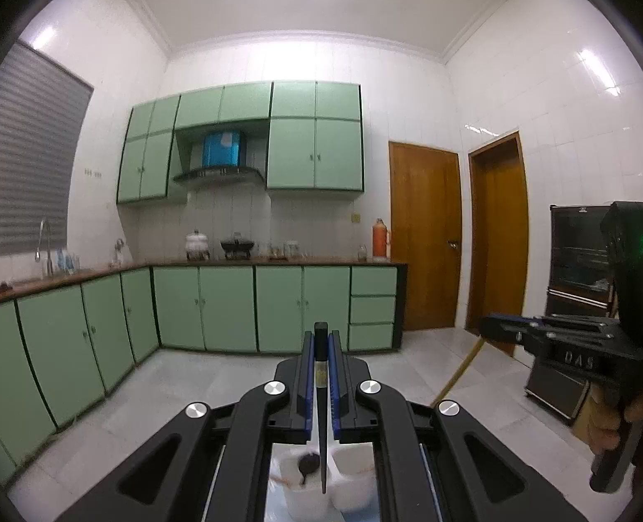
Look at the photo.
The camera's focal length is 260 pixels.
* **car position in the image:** No car in view
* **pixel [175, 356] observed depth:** 1.8m
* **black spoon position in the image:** [309, 463]
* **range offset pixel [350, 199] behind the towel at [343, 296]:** Not in this picture
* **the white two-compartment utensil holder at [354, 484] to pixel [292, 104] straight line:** 2.4m
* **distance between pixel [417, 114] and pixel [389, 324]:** 2.3m
